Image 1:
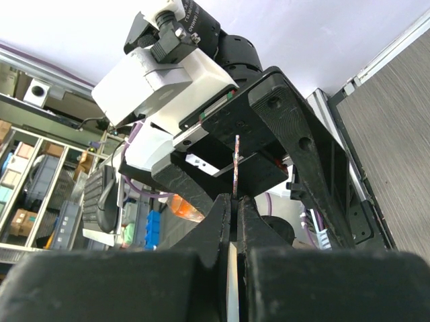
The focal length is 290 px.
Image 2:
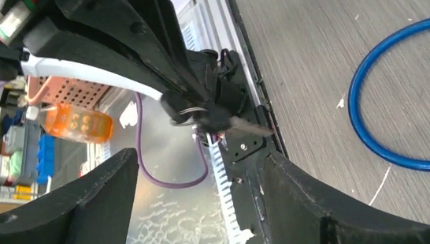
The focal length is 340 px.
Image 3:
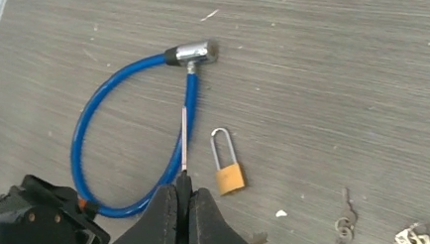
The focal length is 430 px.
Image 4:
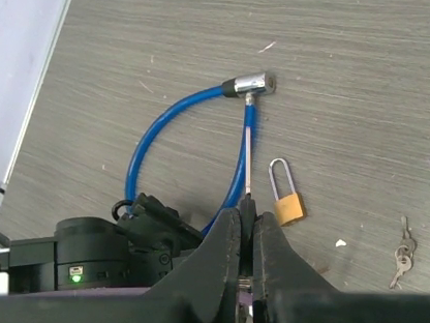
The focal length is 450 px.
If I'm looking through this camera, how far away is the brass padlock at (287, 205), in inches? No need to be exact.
18

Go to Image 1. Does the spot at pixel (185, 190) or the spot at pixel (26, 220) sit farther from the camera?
spot at pixel (26, 220)

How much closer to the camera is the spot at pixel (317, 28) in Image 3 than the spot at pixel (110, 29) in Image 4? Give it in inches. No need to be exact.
11

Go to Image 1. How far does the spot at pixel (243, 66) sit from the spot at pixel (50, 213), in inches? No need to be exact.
153

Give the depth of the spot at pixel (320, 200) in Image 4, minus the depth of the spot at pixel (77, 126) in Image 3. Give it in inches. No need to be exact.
-5

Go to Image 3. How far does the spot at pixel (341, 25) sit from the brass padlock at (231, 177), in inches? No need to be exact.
7

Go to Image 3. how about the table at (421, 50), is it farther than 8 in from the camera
Yes

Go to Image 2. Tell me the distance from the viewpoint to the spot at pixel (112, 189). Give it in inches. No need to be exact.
4

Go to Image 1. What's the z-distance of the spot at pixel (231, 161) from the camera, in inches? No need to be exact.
9

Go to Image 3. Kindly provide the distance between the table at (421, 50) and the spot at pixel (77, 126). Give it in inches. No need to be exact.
16

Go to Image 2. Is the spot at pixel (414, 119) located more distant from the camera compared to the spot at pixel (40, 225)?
Yes

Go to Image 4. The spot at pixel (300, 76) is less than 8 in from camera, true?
No

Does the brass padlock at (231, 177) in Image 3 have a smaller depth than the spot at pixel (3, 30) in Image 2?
No

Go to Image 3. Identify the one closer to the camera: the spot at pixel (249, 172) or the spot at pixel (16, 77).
spot at pixel (249, 172)

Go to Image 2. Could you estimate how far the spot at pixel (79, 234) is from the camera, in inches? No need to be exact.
3

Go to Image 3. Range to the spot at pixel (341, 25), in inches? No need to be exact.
17

